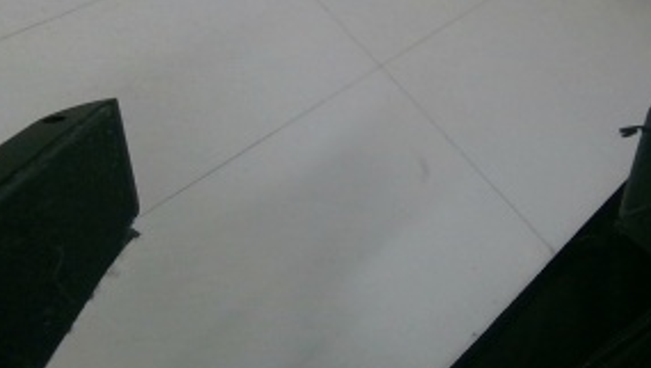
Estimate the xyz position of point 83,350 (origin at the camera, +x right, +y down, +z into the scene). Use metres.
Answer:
(-0.074, 0.051, 0.155)

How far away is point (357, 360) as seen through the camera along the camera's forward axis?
0.167m

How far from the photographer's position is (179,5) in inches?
8.42

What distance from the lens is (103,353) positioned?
0.156m

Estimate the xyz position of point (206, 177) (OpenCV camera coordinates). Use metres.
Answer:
(-0.044, -0.003, 0.184)

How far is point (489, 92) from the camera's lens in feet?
0.730

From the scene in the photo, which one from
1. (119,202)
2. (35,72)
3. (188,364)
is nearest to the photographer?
(119,202)

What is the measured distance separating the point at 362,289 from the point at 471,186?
0.064 metres

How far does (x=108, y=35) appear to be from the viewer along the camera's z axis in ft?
0.663

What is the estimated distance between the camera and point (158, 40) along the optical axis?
20.5 cm

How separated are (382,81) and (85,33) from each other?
0.124 meters

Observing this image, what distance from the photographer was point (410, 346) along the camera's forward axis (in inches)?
6.77

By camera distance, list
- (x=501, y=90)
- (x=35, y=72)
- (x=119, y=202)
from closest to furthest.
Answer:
1. (x=119, y=202)
2. (x=35, y=72)
3. (x=501, y=90)

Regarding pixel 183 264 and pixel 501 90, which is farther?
pixel 501 90

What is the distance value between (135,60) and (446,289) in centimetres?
15.0

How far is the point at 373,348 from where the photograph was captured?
0.170m

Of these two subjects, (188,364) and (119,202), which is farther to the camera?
(188,364)

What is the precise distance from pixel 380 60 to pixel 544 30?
3.68 inches

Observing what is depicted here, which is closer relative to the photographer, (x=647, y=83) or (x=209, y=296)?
(x=209, y=296)

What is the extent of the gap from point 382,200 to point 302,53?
0.242 feet

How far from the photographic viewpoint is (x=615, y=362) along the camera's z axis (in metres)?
0.188

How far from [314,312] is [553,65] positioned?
167mm

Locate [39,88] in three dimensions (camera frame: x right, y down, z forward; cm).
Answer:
(-10.7, -3.6, 18.8)
